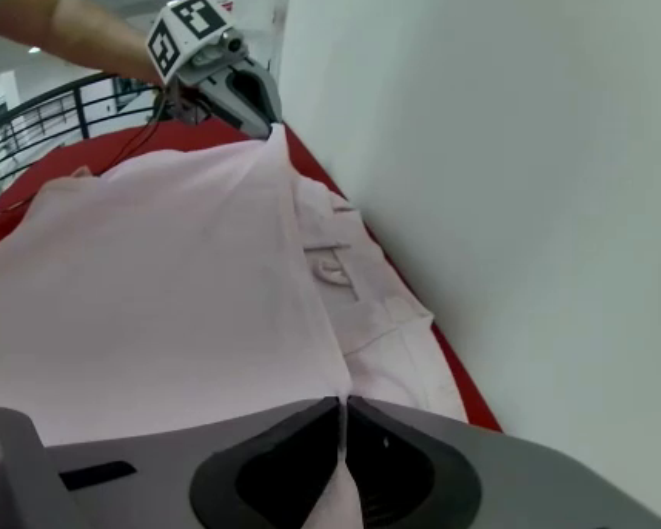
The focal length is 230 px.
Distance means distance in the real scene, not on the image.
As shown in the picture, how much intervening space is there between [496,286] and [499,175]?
71 mm

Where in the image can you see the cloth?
(327, 512)

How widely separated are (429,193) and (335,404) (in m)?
0.171

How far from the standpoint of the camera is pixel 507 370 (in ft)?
0.402

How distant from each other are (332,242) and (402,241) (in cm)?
7.0

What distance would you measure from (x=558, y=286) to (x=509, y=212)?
0.171 ft

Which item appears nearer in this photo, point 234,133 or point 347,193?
point 347,193

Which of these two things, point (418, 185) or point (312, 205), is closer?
point (418, 185)

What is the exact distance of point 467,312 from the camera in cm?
15.5

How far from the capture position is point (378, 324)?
16.1 cm

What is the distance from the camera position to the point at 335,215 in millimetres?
265

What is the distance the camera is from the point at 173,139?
0.449 meters

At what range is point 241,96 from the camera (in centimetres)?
24.2

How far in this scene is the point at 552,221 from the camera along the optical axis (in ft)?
0.313

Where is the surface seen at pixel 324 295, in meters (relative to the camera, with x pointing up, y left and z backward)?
(-0.025, 0.005, -0.190)

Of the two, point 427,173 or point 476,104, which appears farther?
point 427,173

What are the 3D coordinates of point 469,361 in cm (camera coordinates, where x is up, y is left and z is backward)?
(-7.3, -10.6, -15.2)

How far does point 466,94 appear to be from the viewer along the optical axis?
13.1 centimetres
